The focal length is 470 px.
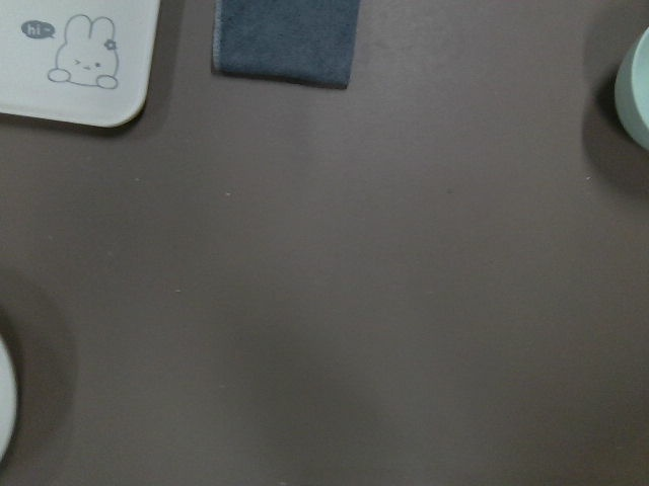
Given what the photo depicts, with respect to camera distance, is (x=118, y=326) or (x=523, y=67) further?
(x=523, y=67)

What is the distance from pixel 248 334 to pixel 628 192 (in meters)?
0.374

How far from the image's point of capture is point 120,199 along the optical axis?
40.9 centimetres

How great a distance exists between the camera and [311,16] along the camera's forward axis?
1.359ft

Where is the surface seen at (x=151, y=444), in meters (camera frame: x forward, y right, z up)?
(0.406, -0.151, -0.177)

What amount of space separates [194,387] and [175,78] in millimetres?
273

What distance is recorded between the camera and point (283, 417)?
0.414 m

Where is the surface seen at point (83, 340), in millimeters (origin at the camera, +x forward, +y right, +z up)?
(404, -209, -86)

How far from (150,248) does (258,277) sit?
0.097m

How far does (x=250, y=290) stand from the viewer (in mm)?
415

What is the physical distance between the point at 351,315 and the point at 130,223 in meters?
0.210

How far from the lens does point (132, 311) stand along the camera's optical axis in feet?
1.337

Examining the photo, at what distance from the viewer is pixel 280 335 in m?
0.415

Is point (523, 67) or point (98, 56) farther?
point (523, 67)

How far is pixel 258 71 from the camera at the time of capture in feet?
1.364

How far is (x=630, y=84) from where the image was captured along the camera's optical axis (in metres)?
0.382

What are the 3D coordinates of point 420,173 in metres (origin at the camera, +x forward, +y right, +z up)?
(0.427, 0.086, 0.062)

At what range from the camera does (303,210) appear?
0.419 m

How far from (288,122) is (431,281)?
19.4cm

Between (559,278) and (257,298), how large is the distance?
277mm
